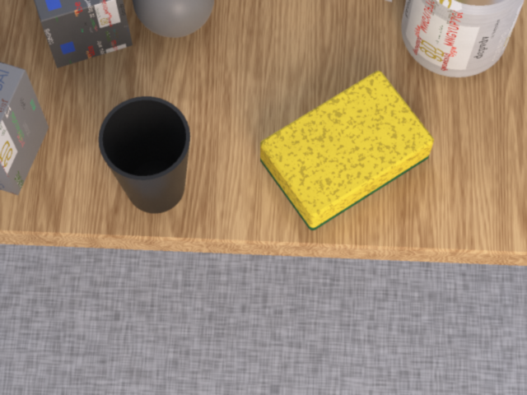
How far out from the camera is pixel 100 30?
3.097ft

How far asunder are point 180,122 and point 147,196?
0.205ft

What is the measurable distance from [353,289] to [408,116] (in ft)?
2.339

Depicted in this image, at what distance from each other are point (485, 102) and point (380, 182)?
0.120 metres

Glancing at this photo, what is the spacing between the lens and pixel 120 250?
1.630 metres

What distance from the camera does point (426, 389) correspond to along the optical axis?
5.116 ft

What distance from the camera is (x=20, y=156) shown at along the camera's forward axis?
91.2cm

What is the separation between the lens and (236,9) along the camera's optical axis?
3.264 feet

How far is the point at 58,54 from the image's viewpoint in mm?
956

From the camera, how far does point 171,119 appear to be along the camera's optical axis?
2.864 ft

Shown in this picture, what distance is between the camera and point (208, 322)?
1593 mm

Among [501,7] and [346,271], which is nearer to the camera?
[501,7]

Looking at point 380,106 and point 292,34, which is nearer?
point 380,106

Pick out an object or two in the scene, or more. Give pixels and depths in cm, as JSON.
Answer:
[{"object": "sponge", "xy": [345, 150], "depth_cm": 91.1}]

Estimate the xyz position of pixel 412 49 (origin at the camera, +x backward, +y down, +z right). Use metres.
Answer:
(-0.963, -0.120, 0.121)

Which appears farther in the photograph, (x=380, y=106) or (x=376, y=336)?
(x=376, y=336)

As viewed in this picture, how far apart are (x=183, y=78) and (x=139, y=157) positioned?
0.085m

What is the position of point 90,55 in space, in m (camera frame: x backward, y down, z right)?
(-0.974, -0.116, -0.142)
